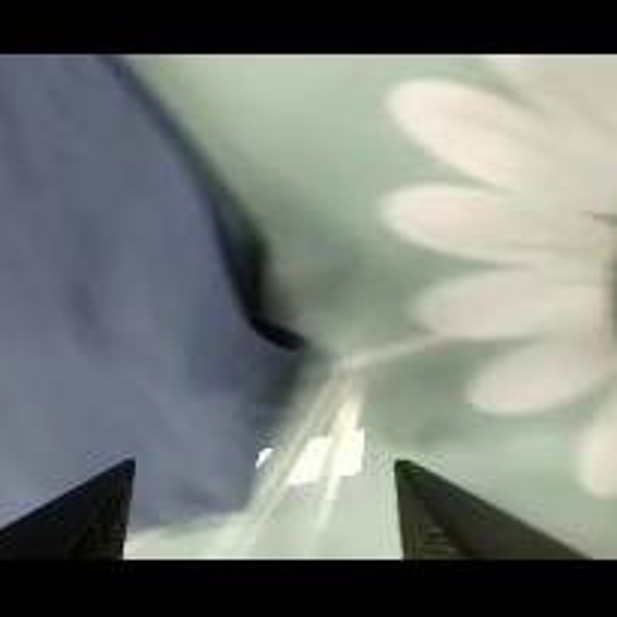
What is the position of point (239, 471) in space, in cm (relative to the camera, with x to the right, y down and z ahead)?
(-2.2, 5.1, 21.3)

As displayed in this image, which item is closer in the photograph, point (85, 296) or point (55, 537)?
point (55, 537)

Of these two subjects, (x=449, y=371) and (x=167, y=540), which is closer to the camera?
(x=449, y=371)

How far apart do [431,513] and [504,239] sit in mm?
68

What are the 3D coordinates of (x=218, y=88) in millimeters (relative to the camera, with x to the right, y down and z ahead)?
(-19, -46, 147)

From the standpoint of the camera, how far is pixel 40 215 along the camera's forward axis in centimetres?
18.8

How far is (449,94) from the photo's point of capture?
133 millimetres

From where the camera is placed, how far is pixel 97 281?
19.3 cm

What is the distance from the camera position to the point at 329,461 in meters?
0.20

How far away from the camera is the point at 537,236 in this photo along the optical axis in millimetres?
141

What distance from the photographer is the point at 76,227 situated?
0.609 feet

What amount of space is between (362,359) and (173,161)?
67 mm

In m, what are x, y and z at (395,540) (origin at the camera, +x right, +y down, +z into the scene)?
(0.026, 0.069, 0.203)

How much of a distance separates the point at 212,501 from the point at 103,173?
0.375ft

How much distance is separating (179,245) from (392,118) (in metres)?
0.07

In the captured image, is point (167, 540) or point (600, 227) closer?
point (600, 227)

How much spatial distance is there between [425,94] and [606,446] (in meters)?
0.09

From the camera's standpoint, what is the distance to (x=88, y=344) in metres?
0.21

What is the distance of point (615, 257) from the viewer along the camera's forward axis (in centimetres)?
13.7

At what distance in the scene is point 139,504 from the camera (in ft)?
0.80

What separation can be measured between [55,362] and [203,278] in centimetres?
7.4
